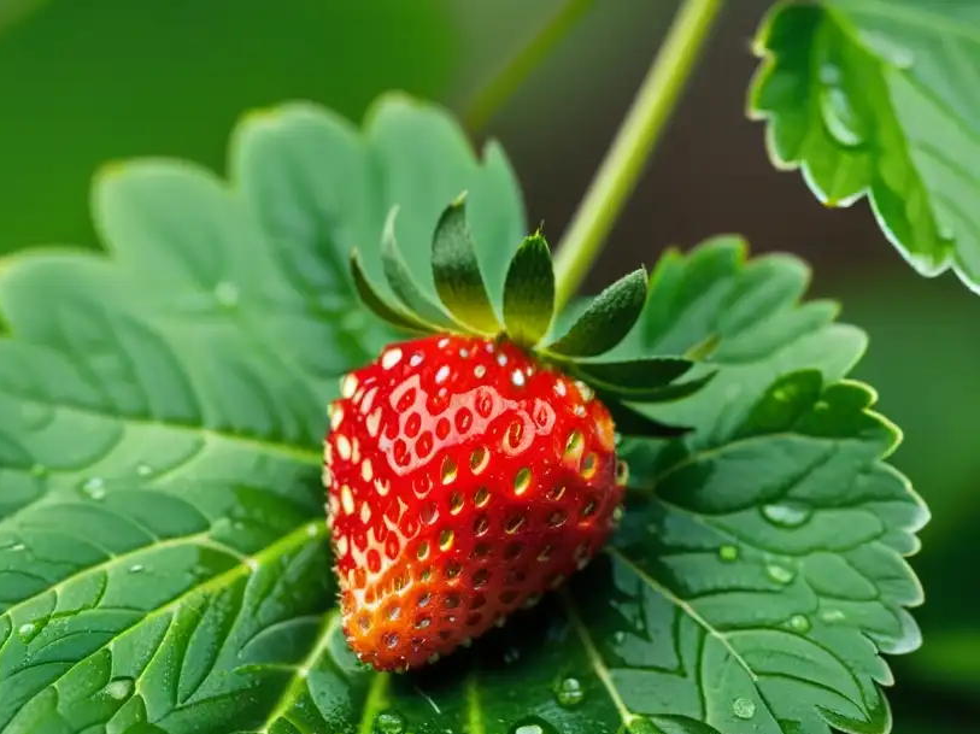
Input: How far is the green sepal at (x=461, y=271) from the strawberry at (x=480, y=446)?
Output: 15 millimeters.
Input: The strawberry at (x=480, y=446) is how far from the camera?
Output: 154 millimeters.
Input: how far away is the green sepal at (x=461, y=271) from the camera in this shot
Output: 157 millimeters.
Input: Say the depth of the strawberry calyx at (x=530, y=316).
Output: 157 millimeters.
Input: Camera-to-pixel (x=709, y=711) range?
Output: 154 millimeters.
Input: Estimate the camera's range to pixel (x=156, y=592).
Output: 161 millimeters.
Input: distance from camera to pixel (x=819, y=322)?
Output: 173 millimeters.
